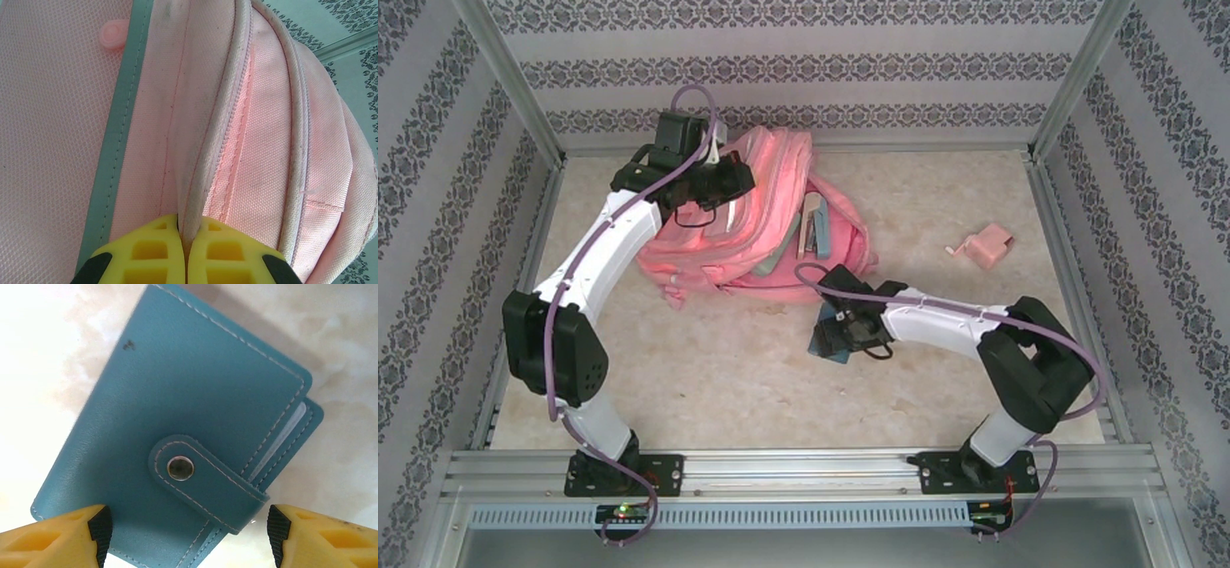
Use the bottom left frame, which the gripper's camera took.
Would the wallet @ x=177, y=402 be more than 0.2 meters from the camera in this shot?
no
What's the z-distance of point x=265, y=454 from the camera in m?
0.082
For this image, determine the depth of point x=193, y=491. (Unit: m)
0.085
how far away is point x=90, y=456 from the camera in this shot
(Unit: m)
0.088
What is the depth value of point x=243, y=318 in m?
0.092
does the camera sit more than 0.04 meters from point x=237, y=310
yes
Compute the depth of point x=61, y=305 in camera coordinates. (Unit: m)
0.098
